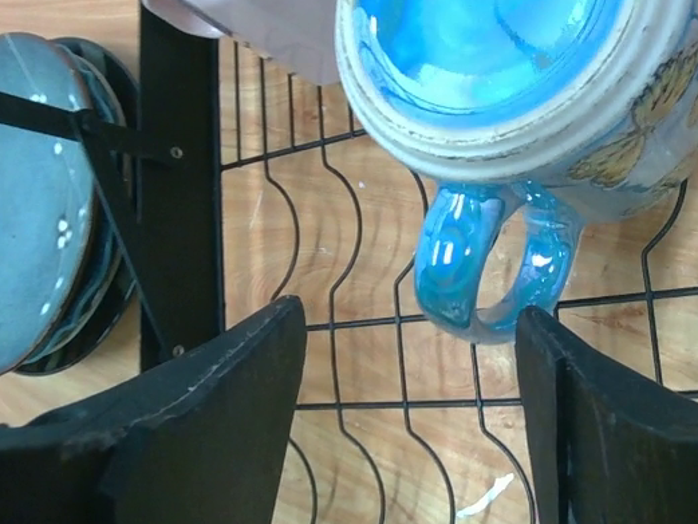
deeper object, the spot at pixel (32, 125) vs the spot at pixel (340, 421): the spot at pixel (340, 421)
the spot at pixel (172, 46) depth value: 30 cm
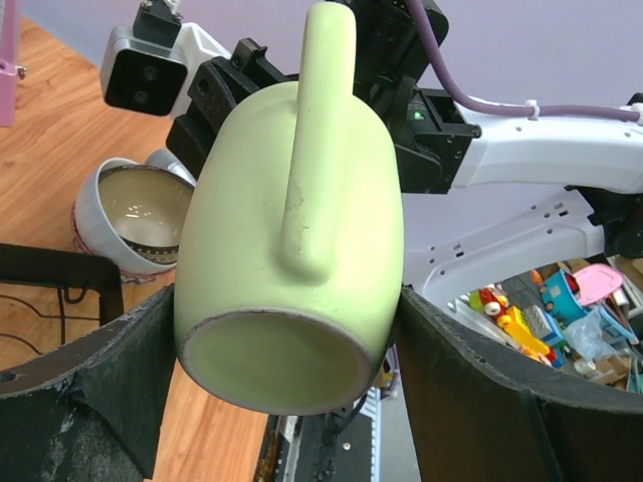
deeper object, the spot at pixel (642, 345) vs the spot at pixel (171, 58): the spot at pixel (642, 345)
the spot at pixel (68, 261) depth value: 35 cm
